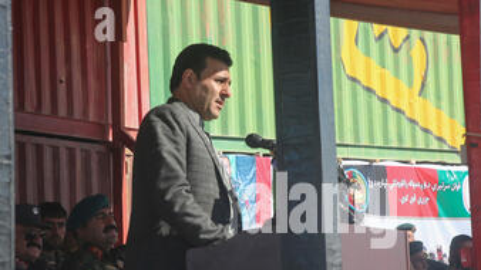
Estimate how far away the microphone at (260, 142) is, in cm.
619.3
